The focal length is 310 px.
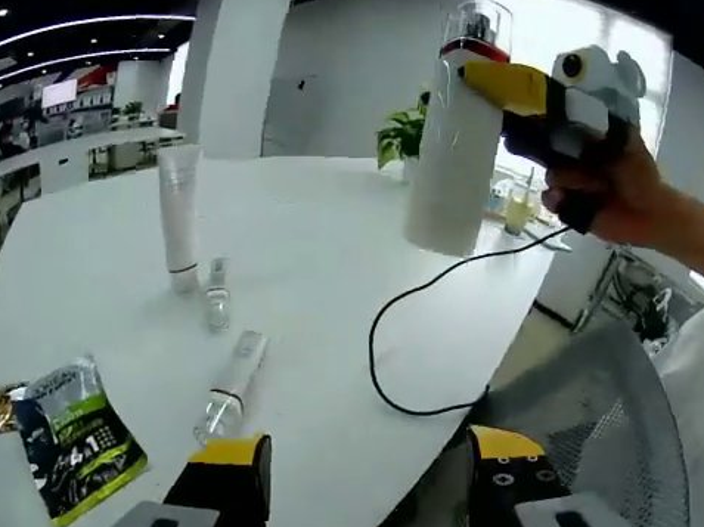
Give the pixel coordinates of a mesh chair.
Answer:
(591, 390)

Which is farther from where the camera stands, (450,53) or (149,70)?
(149,70)

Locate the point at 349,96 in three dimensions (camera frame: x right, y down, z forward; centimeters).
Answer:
(-4.1, -165.3, 277.2)

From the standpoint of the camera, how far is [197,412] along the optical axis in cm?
22.2

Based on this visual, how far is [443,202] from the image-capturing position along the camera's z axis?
0.16 metres

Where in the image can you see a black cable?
(371,346)

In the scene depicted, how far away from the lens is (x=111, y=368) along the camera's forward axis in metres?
0.23

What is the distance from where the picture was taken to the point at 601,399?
0.16 m

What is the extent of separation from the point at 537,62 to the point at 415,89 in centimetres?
109.8

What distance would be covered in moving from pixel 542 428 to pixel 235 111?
299.2 centimetres

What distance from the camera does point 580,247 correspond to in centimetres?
183.3

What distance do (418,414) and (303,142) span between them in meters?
3.35

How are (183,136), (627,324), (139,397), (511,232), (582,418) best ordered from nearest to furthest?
(582,418) → (627,324) → (139,397) → (511,232) → (183,136)

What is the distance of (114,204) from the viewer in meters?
0.59

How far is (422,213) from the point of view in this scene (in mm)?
166

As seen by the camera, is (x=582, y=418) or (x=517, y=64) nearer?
(x=517, y=64)

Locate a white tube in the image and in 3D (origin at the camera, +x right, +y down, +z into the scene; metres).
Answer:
[180,219], at (-0.200, -0.055, 0.324)

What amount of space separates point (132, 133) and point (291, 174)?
7.059ft

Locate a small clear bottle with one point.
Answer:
(216, 297)

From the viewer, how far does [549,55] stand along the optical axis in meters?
1.67

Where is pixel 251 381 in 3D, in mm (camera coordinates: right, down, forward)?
(-88, 100, 246)

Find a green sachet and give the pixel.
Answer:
(70, 428)
